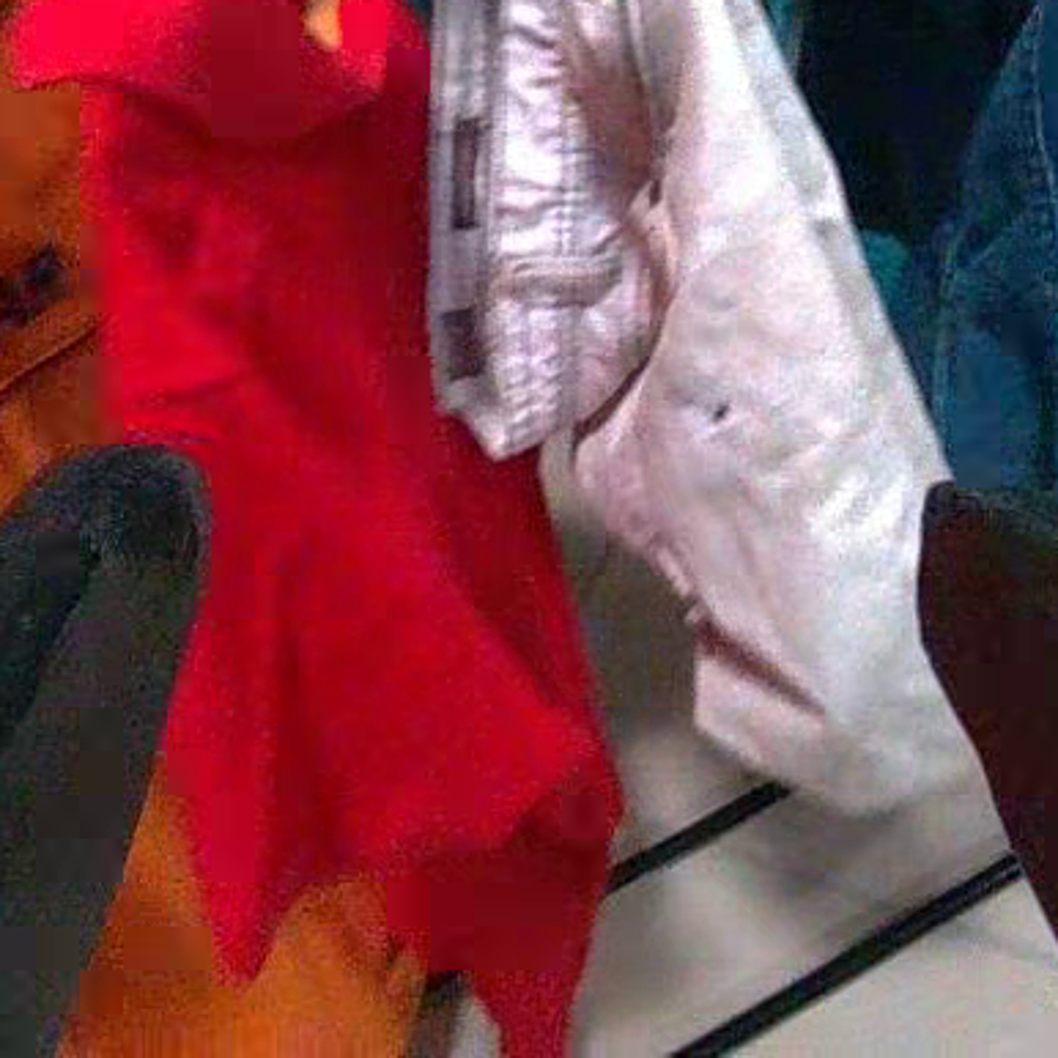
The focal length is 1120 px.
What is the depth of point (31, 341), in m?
0.416
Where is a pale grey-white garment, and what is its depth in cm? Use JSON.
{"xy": [653, 289], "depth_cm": 38.9}
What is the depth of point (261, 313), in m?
0.360
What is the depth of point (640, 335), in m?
0.405
